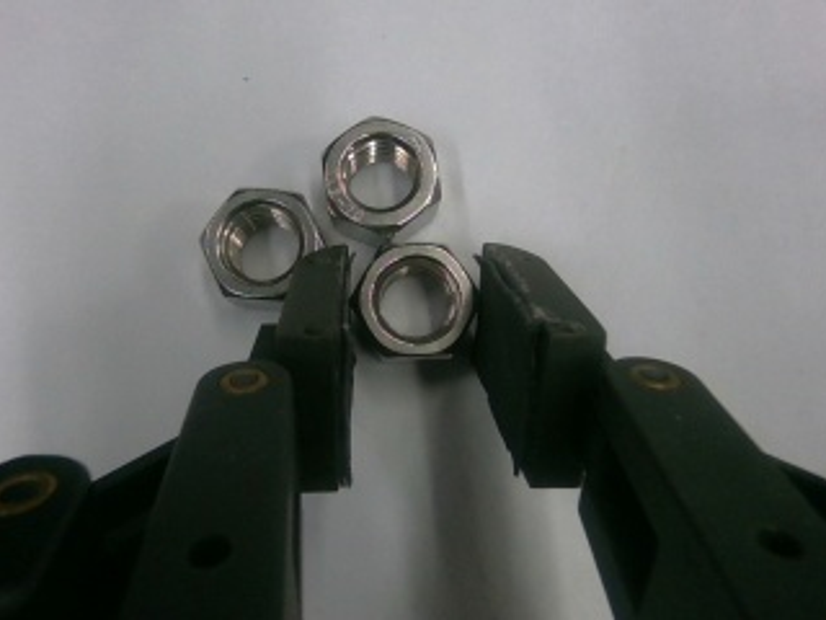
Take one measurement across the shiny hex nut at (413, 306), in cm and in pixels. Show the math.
True size: about 1.9 cm
Edge pixels: (413, 244), (413, 357)
Size in the image = 357 - 244 = 113 px
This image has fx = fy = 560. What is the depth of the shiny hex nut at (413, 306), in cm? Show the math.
Distance from the camera = focal length * true size / size in the image = 560 * 1.9 / 113 = 9.4 cm
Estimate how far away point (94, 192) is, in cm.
11.5
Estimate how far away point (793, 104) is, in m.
0.117
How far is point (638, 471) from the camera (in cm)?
6.1
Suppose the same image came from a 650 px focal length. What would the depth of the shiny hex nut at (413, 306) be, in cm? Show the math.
Distance from the camera = focal length * true size / size in the image = 650 * 1.9 / 113 = 10.9 cm
